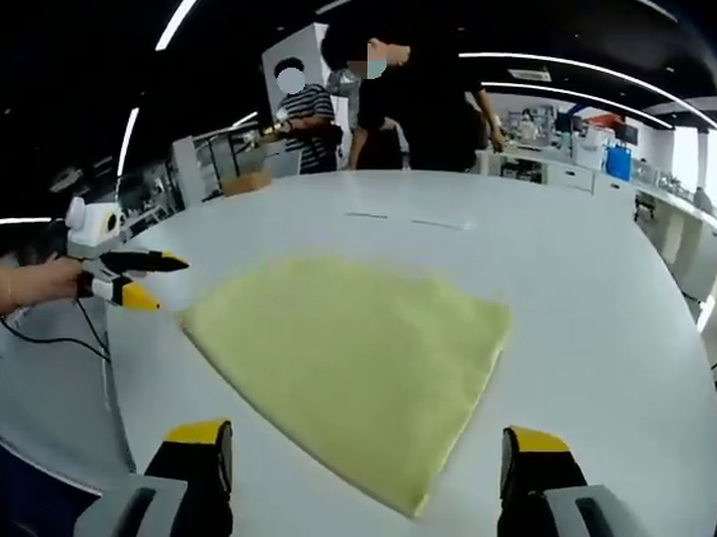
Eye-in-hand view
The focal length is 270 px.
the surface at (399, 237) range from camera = 453 millimetres
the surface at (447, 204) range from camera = 596 millimetres
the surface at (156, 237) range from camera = 963 millimetres
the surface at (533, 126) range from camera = 3979 millimetres
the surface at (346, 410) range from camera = 184 millimetres
